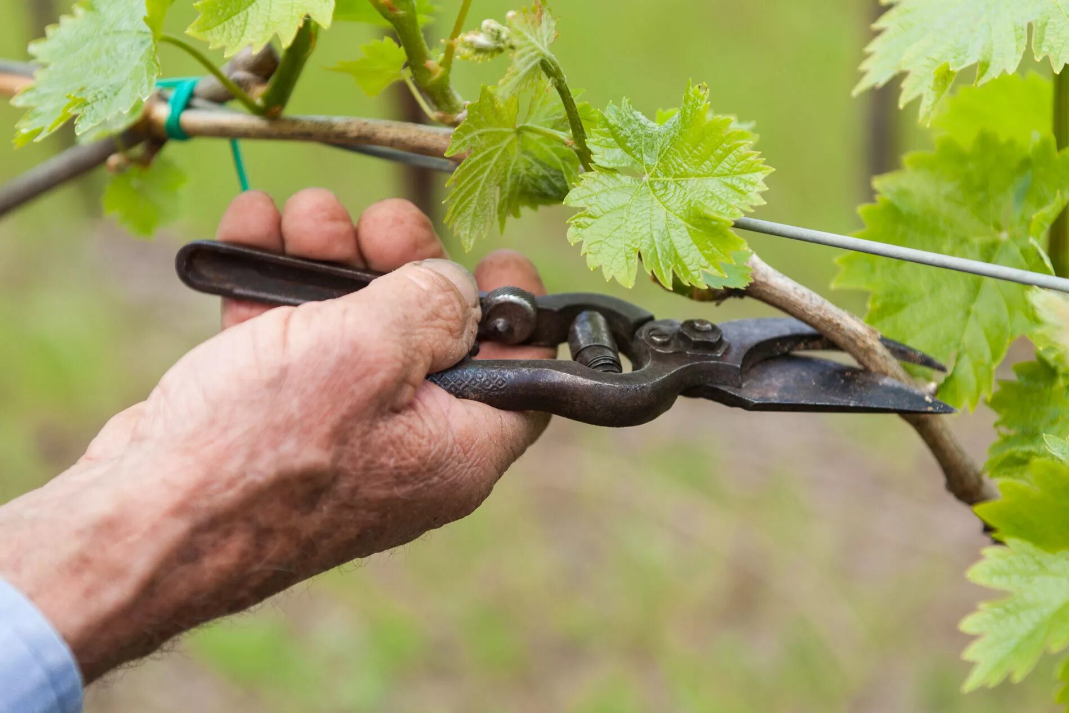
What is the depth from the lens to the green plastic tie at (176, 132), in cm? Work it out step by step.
Edge pixels: (173, 78), (244, 191)
Physical size across the line of sight ~ 3.6 cm
Apparent size = sqrt((244 - 173)**2 + (191 - 78)**2) = 133 px
Focal length ~ 4070 px
Depth = focal length * physical size / apparent size = 4070 * 3.6 / 133 = 110.2 cm
